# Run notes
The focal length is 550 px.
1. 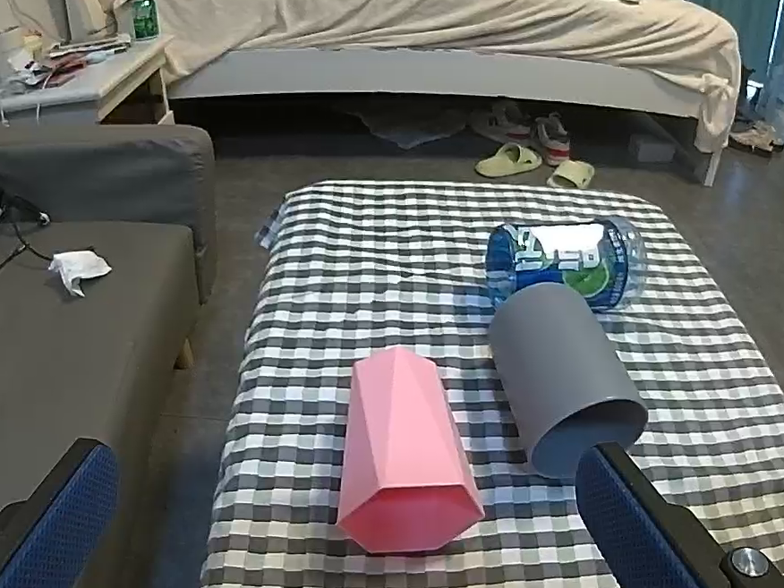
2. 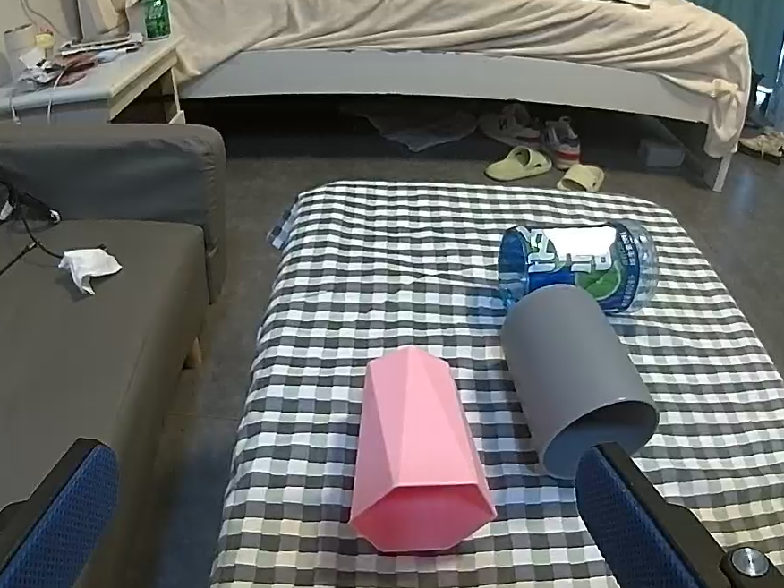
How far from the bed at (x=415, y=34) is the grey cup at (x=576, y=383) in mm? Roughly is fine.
1427 mm.
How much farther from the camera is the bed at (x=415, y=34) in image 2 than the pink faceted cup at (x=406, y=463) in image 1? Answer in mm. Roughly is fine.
1225 mm.
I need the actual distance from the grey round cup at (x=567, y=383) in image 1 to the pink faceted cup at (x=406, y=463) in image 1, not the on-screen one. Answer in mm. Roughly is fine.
99 mm.
